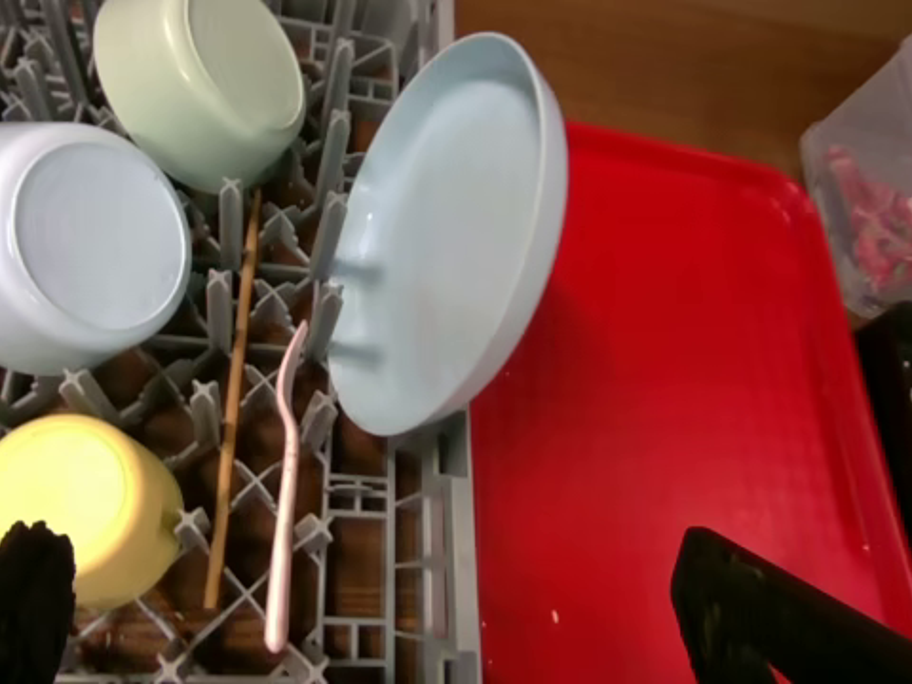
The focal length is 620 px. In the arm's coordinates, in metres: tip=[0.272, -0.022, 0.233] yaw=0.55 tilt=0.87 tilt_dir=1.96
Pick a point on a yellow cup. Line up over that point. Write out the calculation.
Yellow cup: pixel (71, 475)
Spot straight below the gripper: (283, 585)
Error right in the image ≈ -0.080 m
Error up in the image ≈ 0.032 m
Image right, in the arm's axes = (cos(yaw), sin(yaw)) = (cos(0.55), sin(0.55)) = (0.853, 0.523)
Image up, in the arm's axes = (-sin(yaw), cos(yaw)) = (-0.523, 0.853)
Move = error right * image right + error up * image up = -0.080 * (0.853, 0.523) + 0.032 * (-0.523, 0.853) = (-0.085, -0.015) m
Goal = tip + move = (0.272, -0.022) + (-0.085, -0.015) = (0.187, -0.037) m
Distance to move = sqrt((-0.085)^2 + (-0.015)^2) = 0.086 m
Lined up already (within 0.02 m)? 0.086 >= 0.02, so no
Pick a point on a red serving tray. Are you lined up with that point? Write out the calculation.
Red serving tray: pixel (669, 418)
Spot straight below the gripper: (283, 585)
Error right in the image ≈ 0.247 m
Error up in the image ≈ 0.106 m
Image right, in the arm's axes = (cos(yaw), sin(yaw)) = (cos(0.55), sin(0.55)) = (0.853, 0.523)
Image up, in the arm's axes = (-sin(yaw), cos(yaw)) = (-0.523, 0.853)
Move = error right * image right + error up * image up = 0.247 * (0.853, 0.523) + 0.106 * (-0.523, 0.853) = (0.155, 0.220) m
Goal = tip + move = (0.272, -0.022) + (0.155, 0.220) = (0.427, 0.198) m
Distance to move = sqrt(0.155^2 + 0.220^2) = 0.269 m
Lined up (within 0.02 m)? 0.269 >= 0.02, so no
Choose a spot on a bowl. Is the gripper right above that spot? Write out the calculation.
Bowl: pixel (44, 225)
Spot straight below the gripper: (283, 585)
Error right in the image ≈ -0.107 m
Error up in the image ≈ 0.129 m
Image right, in the arm's axes = (cos(yaw), sin(yaw)) = (cos(0.55), sin(0.55)) = (0.853, 0.523)
Image up, in the arm's axes = (-sin(yaw), cos(yaw)) = (-0.523, 0.853)
Move = error right * image right + error up * image up = -0.107 * (0.853, 0.523) + 0.129 * (-0.523, 0.853) = (-0.159, 0.054) m
Goal = tip + move = (0.272, -0.022) + (-0.159, 0.054) = (0.113, 0.032) m
Distance to move = sqrt((-0.159)^2 + 0.054^2) = 0.168 m
Lined up (within 0.02 m)? 0.168 >= 0.02, so no
